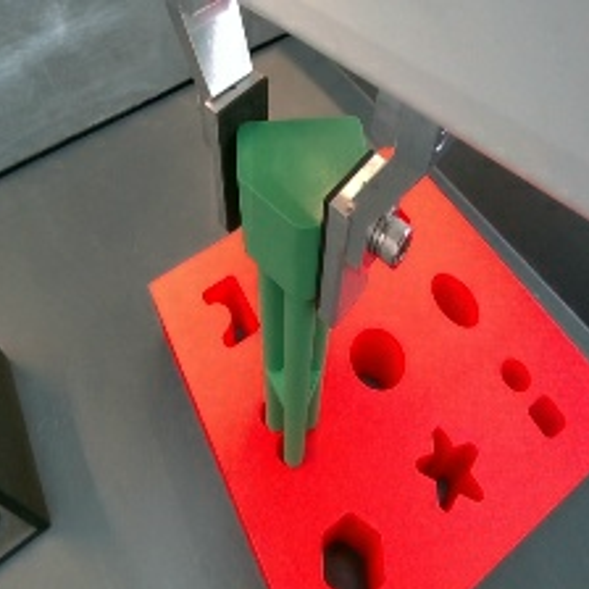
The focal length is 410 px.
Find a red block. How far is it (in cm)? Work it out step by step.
Pixel: (456, 414)
Opposite edges: (226, 486), (572, 345)
Apparent span = sqrt((572 - 226)^2 + (486 - 345)^2) = 374 px
True span: about 23.3 cm
Distance = focal length * true span / apparent span = 410 * 23.3 / 374 = 25.5 cm
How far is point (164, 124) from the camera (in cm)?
44.4
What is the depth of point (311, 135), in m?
0.13
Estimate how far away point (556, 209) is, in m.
0.32
